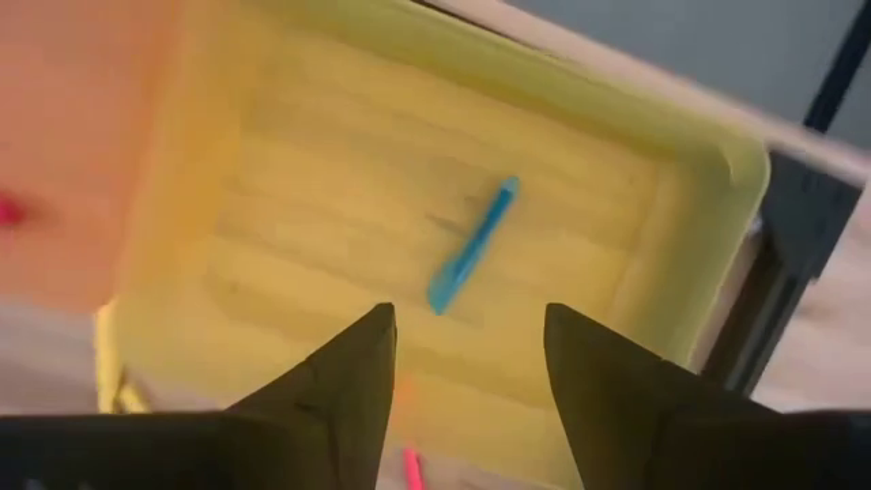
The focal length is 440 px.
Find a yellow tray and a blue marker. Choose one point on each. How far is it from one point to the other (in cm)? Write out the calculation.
Yellow tray: pixel (272, 272), depth ≈ 25.6 cm
Blue marker: pixel (472, 263), depth ≈ 25.7 cm
Difference across the image ≈ 11.7 cm
Depth difference = 25.7 − 25.6 = 0.1 cm
Straight-line distance = √(difference across the image² + depth difference²) = √(11.7² + 0.1²) = 11.7 cm
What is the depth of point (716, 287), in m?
0.208
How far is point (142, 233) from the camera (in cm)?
24.8
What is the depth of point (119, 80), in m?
0.233
